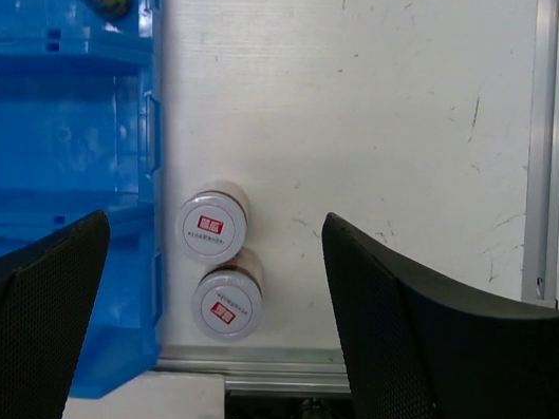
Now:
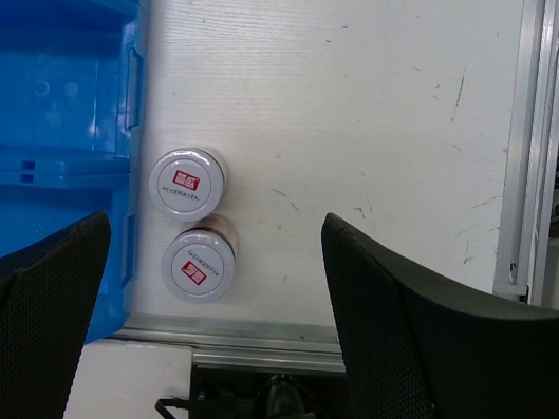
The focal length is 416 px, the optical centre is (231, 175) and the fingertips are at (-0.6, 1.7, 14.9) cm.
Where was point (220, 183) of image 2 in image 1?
[243, 223]
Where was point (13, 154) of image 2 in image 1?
[43, 209]
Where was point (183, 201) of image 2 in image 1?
[208, 244]
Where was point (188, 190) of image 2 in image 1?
[212, 235]
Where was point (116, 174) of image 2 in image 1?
[141, 219]
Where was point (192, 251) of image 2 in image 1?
[220, 292]
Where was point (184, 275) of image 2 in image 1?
[214, 316]
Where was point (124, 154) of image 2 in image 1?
[147, 199]
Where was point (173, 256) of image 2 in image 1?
[202, 298]
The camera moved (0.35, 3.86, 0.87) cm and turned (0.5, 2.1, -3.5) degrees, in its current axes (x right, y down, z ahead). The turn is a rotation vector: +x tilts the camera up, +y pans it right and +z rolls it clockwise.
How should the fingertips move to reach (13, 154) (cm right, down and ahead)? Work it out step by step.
Match in image 1: (43, 209)
Lens distortion: small
Without the rotation = (43, 209) rotated by (-0.5, -2.1, 3.5) degrees = (22, 201)
Parallax in y = 201 − 154 = 47 px
Pixels from centre = 201 − 175 = 26 px
Depth = (focal length × move down − pixels from centre × move ahead) ÷ parallax = (416 × 3.86 − 26 × 0.87) ÷ 47 = (1605.76 − 22.62) ÷ 47 = 1583.14 ÷ 47 = 33.7 cm
Right of the camera ≈ -17.9 cm
Down from the camera ≈ -1.7 cm
Offset = (right, down, depth) − fingertips = (-17.9, -1.7, 33.7) − (-0.6, 1.7, 14.9) = (-17.3, -3.4, 18.8) cm
Is that point where the fingertips would close? no
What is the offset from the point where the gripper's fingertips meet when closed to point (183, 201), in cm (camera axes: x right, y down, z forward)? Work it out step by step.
Match in image 1: (208, 244)
Lens distortion: small
Without the rotation = (208, 244) rotated by (-0.5, -2.1, 3.5) degrees = (188, 246)
Parallax in y = 246 − 201 = 45 px
Pixels from centre = 246 − 175 = 71 px
Depth = (focal length × move down − pixels from centre × move ahead) ÷ parallax = (416 × 3.86 − 71 × 0.87) ÷ 45 = (1605.76 − 61.77) ÷ 45 = 1543.99 ÷ 45 = 34.3 cm
Right of the camera = (x − centre x) × depth ÷ focal length = (183 − 231) × 34.3 ÷ 416 = -4.0 cm
Down from the camera = (y − centre y) × depth ÷ focal length = (201 − 175) × 34.3 ÷ 416 = 2.1 cm
Offset = (right, down, depth) − fingertips = (-4.0, 2.1, 34.3) − (-0.6, 1.7, 14.9) = (-3.4, 0.4, 19.4) cm
Is that point where the fingertips would close? no
